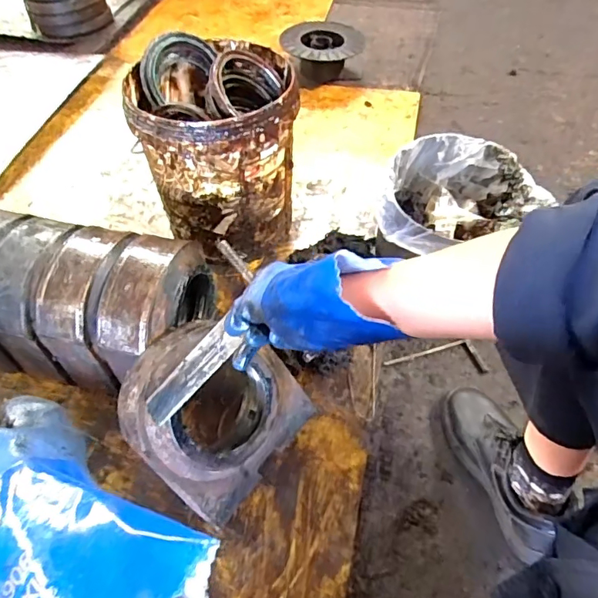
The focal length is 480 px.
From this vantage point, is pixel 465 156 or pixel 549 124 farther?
pixel 549 124

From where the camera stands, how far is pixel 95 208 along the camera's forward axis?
1173 millimetres

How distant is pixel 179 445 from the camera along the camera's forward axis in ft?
1.98

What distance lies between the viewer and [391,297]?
1.272 ft

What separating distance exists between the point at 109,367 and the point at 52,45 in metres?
1.32

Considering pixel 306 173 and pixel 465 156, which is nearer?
pixel 465 156

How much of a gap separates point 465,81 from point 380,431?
4.259ft

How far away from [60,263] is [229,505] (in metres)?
0.43

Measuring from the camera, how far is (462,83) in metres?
1.57

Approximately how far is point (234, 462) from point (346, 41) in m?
1.41

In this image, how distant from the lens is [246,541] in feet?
2.32

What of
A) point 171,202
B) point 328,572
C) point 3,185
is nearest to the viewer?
point 328,572

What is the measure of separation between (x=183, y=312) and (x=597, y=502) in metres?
0.65

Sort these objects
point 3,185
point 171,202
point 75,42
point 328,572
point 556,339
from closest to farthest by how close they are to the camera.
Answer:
1. point 556,339
2. point 328,572
3. point 171,202
4. point 3,185
5. point 75,42

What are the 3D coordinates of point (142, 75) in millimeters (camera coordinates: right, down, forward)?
(-288, -409, 878)

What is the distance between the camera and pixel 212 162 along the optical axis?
2.657ft

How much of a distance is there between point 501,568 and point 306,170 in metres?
0.93

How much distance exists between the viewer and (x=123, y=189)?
118.5 cm

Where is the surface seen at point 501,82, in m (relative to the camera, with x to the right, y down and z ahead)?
(0.667, -0.712, 1.575)

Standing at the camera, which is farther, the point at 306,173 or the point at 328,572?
the point at 306,173

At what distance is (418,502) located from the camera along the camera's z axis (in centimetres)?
73.2

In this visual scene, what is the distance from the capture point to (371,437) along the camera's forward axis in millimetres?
794

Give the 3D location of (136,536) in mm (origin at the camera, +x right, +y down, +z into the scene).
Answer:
(-69, 101, 204)
